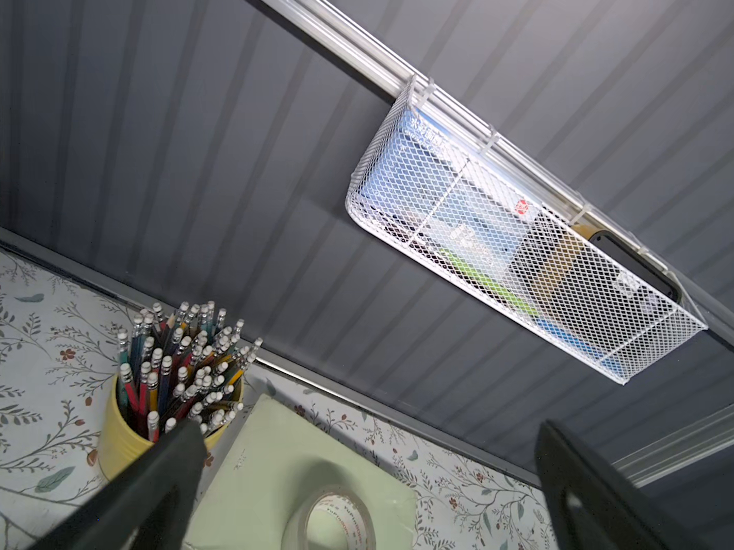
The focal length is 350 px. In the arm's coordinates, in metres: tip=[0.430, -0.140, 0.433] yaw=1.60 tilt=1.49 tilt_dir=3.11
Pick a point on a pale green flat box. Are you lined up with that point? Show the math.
Pale green flat box: at (270, 455)
Going straight down, the gripper lands: below the image
Offset right in the image ≈ 0.092 m
Offset up in the image ≈ 0.179 m
Image right, in the arm's axes = (cos(yaw), sin(yaw)) = (cos(1.60), sin(1.60)) = (-0.029, 1.000)
Image up, in the arm's axes = (-sin(yaw), cos(yaw)) = (-1.000, -0.029)
Move = offset right × image right + offset up × image up = 0.092 × (-0.029, 1.000) + 0.179 × (-1.000, -0.029) = (-0.182, 0.087) m
Target = tip + move = (0.430, -0.140) + (-0.182, 0.087) = (0.248, -0.053) m
Length of the move = √((-0.182)² + 0.087²) = 0.202 m
Lined up (within 0.02 m)? 0.202 ≥ 0.02, so no
